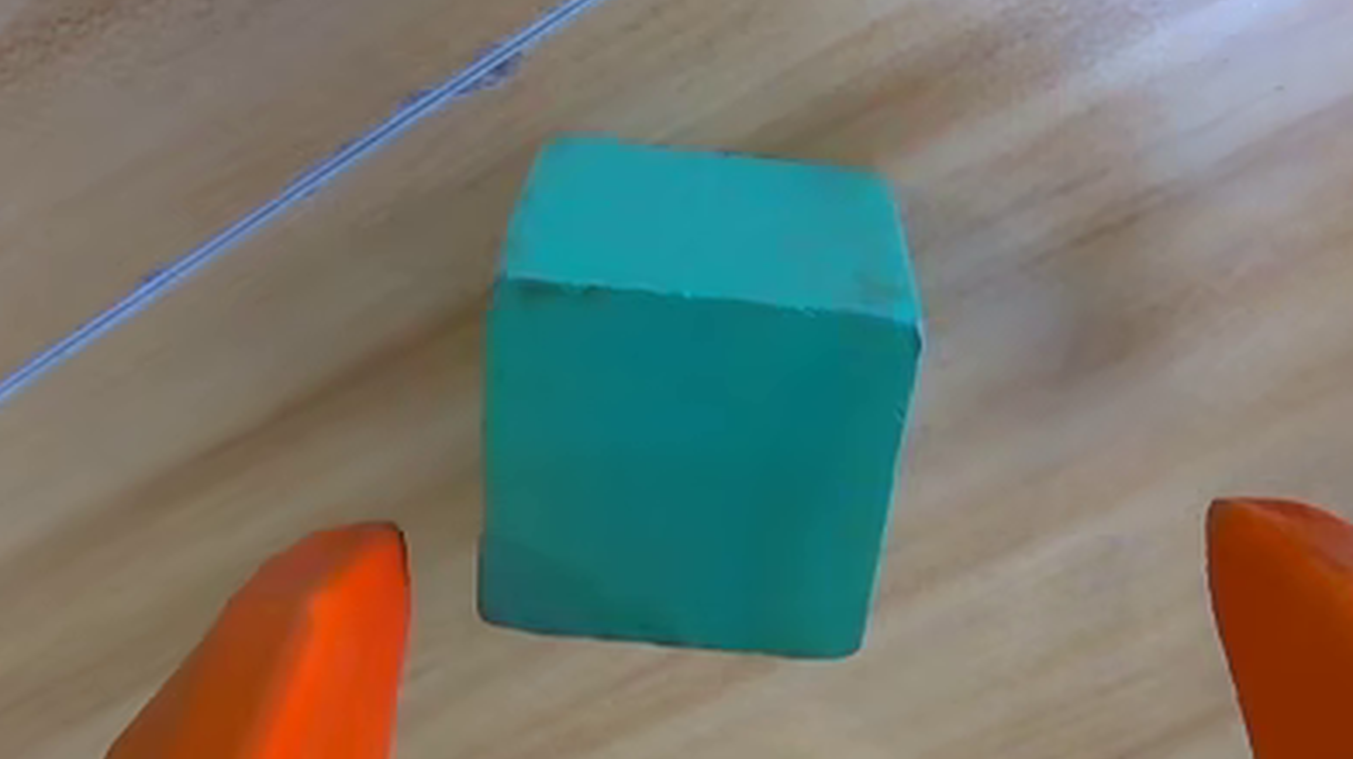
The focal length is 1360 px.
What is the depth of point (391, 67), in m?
0.151
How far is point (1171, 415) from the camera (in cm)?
17.3
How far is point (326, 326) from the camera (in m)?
0.169
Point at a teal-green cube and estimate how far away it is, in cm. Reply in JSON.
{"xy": [702, 395], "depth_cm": 12.7}
